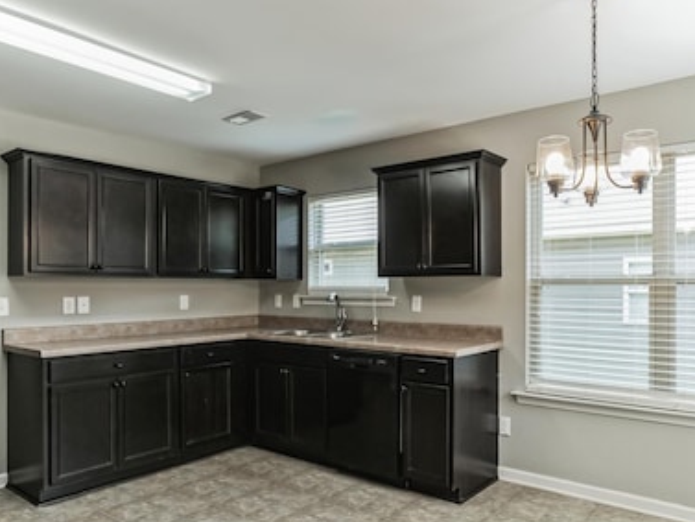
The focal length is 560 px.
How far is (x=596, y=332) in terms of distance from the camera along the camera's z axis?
3.38 meters

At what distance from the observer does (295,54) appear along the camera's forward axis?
2985 mm

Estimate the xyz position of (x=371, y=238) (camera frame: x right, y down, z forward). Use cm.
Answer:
(21, -18, 462)

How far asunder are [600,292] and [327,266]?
237 cm

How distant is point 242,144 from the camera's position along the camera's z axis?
4806 mm

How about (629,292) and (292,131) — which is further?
(292,131)

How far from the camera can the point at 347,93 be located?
3520mm

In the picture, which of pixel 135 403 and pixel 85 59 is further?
pixel 135 403

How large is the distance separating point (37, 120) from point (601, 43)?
144 inches

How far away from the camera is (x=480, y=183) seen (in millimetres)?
3625

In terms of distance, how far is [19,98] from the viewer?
372 centimetres

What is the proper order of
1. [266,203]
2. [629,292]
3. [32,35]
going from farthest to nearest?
[266,203]
[629,292]
[32,35]

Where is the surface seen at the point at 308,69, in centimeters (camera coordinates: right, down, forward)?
(-20, -105, 317)

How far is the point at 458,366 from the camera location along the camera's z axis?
11.1 feet

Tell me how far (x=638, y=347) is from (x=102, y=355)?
11.0 feet

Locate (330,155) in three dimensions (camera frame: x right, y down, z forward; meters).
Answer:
(-0.13, -0.91, 4.96)

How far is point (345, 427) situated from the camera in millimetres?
3875

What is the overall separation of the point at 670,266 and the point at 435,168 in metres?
1.58

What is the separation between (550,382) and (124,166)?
3438 millimetres

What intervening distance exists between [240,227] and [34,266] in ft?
5.55

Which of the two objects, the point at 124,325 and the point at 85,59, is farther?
the point at 124,325

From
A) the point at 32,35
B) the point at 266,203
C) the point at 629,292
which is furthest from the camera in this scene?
the point at 266,203

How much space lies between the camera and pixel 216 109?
389 centimetres
